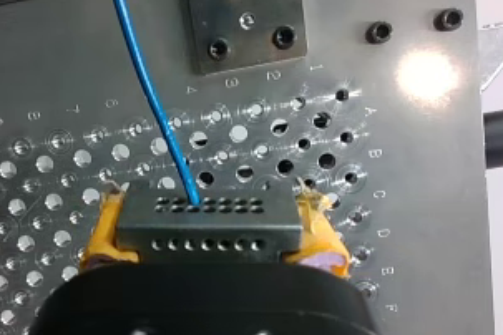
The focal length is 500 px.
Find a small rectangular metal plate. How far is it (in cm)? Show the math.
Location: (241, 5)
Opposite edges: (193, 26), (303, 10)
Size in pixels = sqrt((303 - 193)^2 + (26 - 10)^2) = 111 px
Physical size ≈ 5.2 cm
Depth = focal length * physical size / size in pixels = 500 * 5.2 / 111 = 23.4 cm
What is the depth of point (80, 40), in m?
0.24
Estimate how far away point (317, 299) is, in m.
0.08
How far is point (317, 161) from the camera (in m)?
0.26
